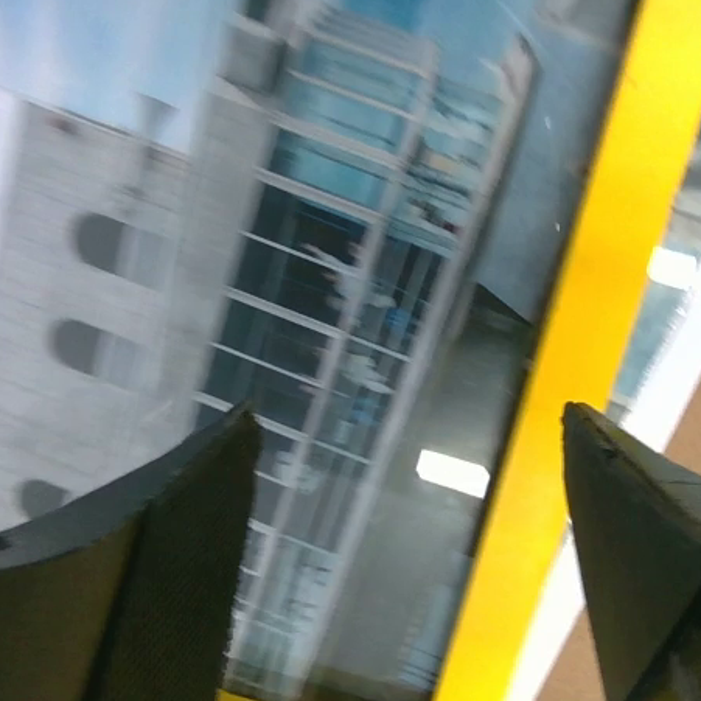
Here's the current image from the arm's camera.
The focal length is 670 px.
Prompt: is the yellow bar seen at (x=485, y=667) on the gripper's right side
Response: Yep.

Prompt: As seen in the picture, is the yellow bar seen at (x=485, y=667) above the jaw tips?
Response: Nope.

